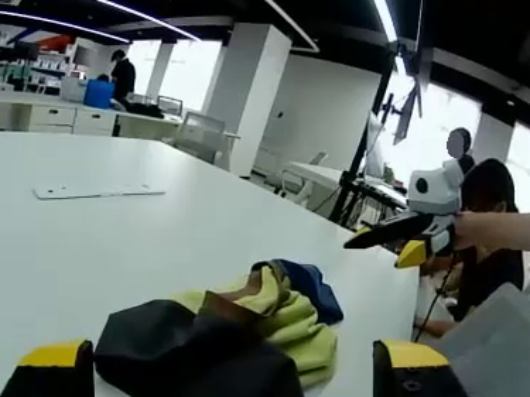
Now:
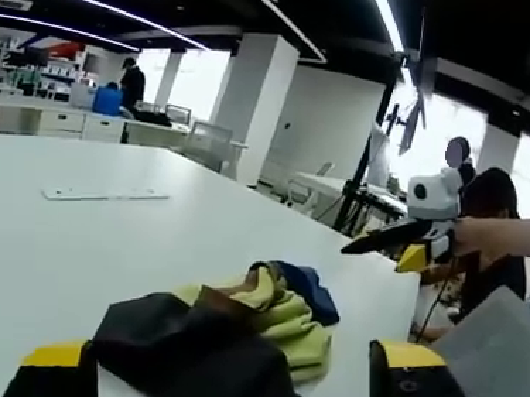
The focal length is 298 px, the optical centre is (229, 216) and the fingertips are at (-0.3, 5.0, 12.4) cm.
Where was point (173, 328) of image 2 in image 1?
[178, 339]
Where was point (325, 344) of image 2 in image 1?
[332, 346]
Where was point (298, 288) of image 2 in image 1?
[303, 288]
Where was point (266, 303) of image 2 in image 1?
[272, 306]
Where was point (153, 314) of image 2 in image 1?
[156, 323]
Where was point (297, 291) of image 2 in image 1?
[302, 291]
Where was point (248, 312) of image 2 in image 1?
[253, 318]
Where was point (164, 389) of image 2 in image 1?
out of view
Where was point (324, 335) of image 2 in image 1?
[331, 337]
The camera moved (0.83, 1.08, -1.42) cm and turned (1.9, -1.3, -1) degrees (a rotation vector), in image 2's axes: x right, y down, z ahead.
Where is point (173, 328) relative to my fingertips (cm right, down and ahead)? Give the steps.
Same point in image 1: (178, 339)
Lens distortion: too large to triangulate
Depth by eye: about 21.6 cm
Right of the camera: about -4.4 cm
Down from the camera: about 8.6 cm
From the fingertips = (right, down, depth) - fingertips = (-4.4, 8.6, 21.6) - (-0.3, 5.0, 12.4) = (-4.1, 3.6, 9.2) cm
Would closing now pinch that exact spot? no
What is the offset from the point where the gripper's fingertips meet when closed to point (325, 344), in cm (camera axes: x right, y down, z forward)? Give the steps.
Same point in image 1: (332, 346)
Lens distortion: too large to triangulate
Depth by eye: about 27.6 cm
Right of the camera: about 9.9 cm
Down from the camera: about 13.1 cm
From the fingertips = (right, down, depth) - fingertips = (9.9, 13.1, 27.6) - (-0.3, 5.0, 12.4) = (10.2, 8.1, 15.2) cm
Would closing now pinch that exact spot? no
